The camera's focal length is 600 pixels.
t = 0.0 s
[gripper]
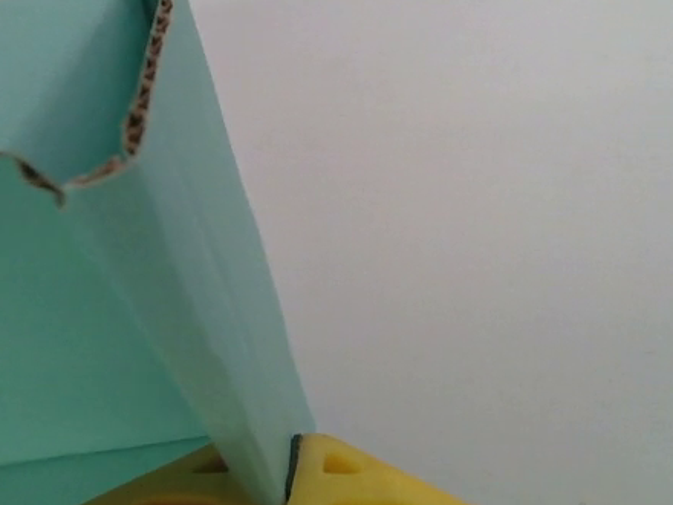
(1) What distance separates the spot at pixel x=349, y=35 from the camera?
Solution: around 256 mm
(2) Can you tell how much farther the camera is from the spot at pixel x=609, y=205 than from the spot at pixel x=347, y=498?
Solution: around 145 mm
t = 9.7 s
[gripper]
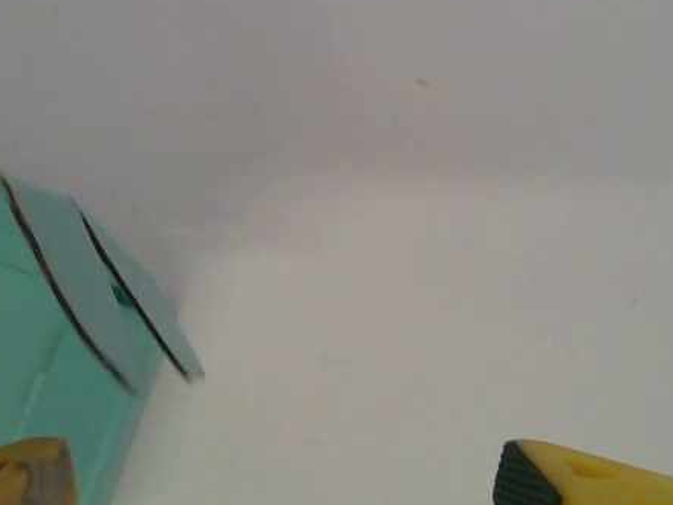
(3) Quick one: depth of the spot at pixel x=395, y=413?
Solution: around 244 mm
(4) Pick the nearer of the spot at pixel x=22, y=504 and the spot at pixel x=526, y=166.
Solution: the spot at pixel x=22, y=504
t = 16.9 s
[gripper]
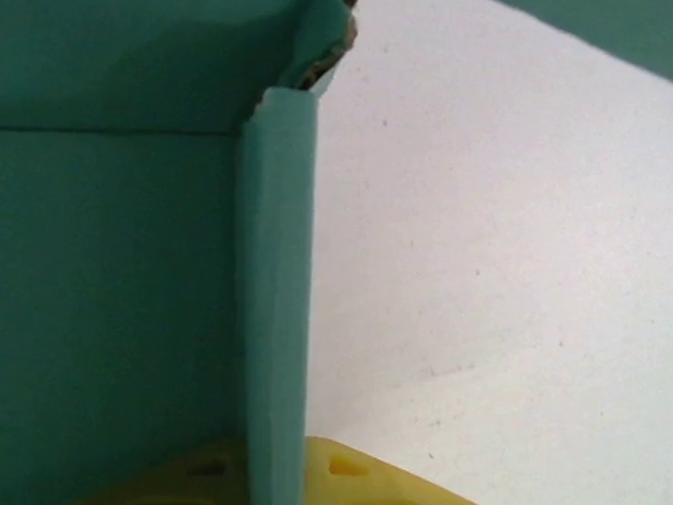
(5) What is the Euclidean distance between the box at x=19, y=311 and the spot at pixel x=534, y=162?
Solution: around 101 mm
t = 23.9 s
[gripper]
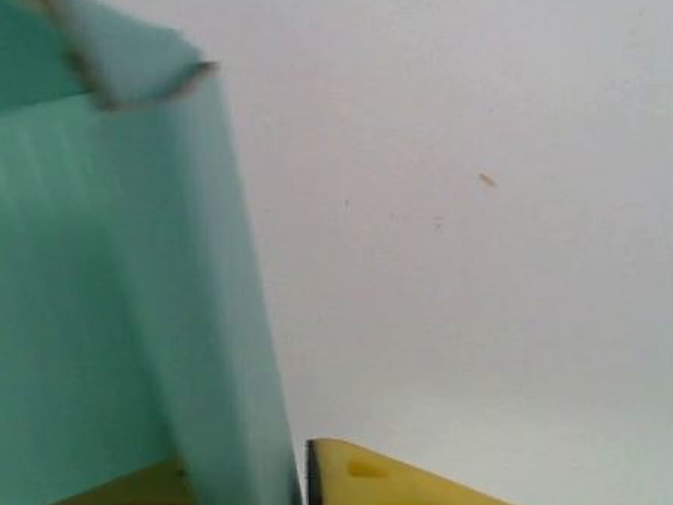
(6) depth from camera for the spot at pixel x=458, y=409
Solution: around 172 mm
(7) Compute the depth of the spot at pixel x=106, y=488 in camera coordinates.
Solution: around 72 mm
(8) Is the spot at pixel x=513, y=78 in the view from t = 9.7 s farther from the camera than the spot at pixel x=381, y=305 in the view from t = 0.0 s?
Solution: yes
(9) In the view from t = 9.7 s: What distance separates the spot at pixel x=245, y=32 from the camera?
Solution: around 262 mm
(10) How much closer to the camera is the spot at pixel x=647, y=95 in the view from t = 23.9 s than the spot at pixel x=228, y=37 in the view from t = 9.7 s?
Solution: 53 mm
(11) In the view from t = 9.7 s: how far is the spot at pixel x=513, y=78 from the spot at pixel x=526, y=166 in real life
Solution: around 41 mm
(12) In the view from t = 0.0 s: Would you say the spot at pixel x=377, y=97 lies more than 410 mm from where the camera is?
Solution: no
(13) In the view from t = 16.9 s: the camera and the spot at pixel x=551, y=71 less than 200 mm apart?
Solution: yes
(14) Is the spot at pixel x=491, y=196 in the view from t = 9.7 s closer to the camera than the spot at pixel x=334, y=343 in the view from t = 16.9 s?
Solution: no
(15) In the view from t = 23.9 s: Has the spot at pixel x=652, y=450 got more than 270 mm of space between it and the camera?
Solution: no
